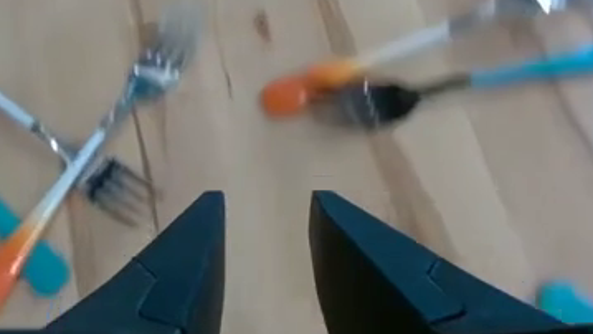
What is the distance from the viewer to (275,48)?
30.8cm

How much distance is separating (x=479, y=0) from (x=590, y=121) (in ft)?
0.29

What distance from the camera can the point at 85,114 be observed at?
29.0 centimetres

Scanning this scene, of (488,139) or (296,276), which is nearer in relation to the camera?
(296,276)

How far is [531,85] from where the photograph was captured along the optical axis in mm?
309

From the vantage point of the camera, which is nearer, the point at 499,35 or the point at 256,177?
the point at 256,177

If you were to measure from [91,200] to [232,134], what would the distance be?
0.08 m

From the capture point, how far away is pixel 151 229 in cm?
27.3

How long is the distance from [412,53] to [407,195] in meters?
0.08

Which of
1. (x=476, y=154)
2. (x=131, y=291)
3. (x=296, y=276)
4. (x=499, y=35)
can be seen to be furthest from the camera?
(x=499, y=35)

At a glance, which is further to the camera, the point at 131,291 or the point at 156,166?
the point at 156,166

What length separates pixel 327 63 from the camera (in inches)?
12.08

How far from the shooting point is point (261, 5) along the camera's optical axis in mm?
316

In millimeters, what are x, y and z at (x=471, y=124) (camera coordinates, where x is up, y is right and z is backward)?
(23, 92, -300)

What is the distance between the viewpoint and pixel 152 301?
0.207ft

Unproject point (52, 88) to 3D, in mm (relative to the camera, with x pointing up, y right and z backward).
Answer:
(45, -141, -293)

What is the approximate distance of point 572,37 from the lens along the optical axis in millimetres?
318

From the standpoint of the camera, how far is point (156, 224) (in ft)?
0.90

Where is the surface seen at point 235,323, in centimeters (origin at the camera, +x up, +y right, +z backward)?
(-7.5, -3.0, -26.3)

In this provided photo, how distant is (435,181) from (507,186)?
36 millimetres

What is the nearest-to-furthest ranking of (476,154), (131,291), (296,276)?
(131,291) < (296,276) < (476,154)

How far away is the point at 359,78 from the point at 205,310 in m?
0.24

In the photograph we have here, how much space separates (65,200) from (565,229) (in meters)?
0.25
